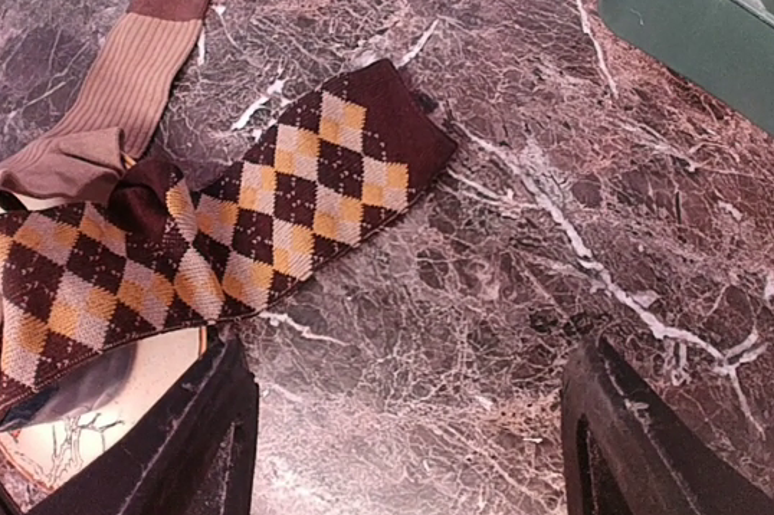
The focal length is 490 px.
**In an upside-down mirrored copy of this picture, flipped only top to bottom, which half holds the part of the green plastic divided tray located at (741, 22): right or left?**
Right.

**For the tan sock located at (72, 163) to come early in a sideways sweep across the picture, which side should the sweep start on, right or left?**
Left.

